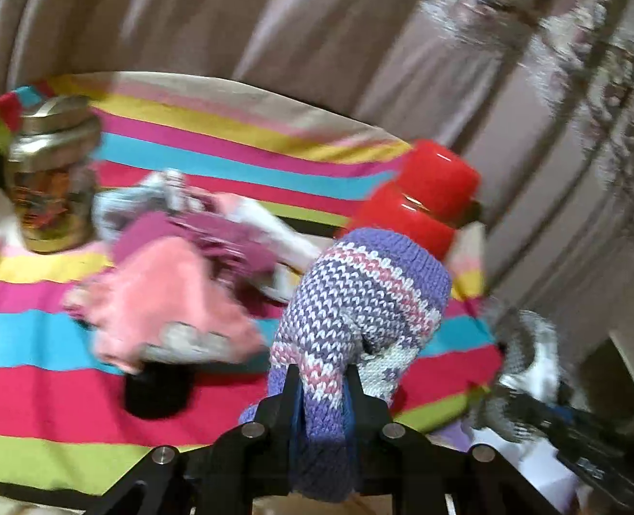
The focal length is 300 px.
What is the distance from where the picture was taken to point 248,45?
0.456 metres

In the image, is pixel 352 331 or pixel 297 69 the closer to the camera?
pixel 352 331

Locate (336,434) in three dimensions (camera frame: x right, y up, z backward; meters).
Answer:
(0.007, -0.065, -0.095)

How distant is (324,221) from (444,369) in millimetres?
321

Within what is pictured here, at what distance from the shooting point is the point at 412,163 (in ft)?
0.910

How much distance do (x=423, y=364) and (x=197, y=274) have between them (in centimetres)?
29.4

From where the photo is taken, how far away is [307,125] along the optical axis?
605 mm

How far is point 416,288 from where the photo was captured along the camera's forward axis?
0.112 metres

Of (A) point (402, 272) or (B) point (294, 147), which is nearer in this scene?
(A) point (402, 272)

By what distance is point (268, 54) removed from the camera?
47.7cm

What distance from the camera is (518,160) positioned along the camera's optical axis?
0.607 m

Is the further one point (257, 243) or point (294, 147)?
point (294, 147)

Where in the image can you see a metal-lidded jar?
[52, 178]

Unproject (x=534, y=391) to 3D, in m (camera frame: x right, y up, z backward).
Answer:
(0.165, -0.095, -0.161)

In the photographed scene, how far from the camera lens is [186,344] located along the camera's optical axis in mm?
186

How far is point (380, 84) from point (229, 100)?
1.085 feet

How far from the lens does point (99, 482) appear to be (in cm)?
12.2

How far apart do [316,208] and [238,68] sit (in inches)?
13.17
